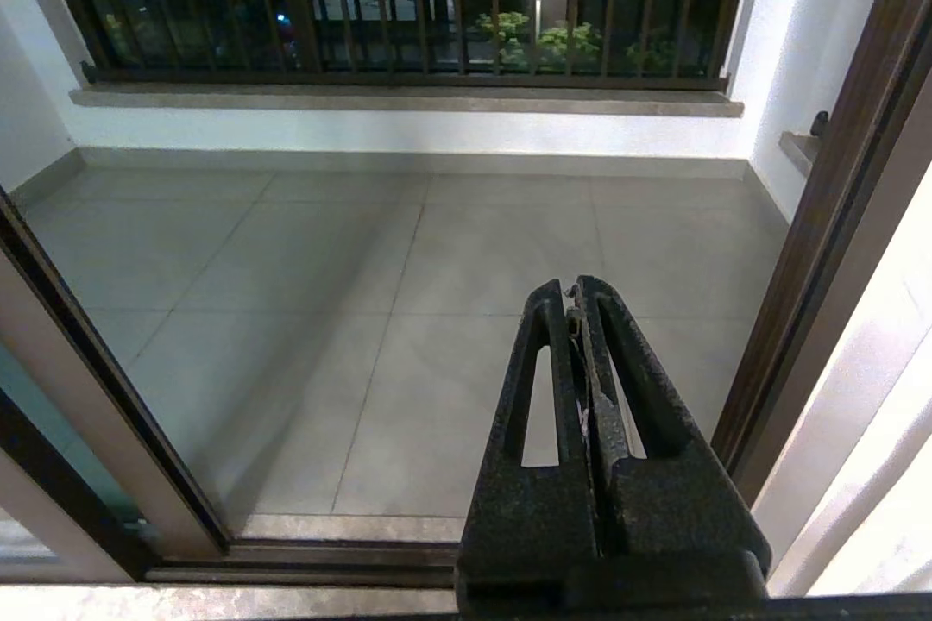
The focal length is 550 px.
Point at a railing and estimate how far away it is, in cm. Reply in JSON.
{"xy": [561, 44], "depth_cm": 197.6}
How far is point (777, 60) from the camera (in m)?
1.778
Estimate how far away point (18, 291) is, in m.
0.604
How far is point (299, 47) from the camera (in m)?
2.016
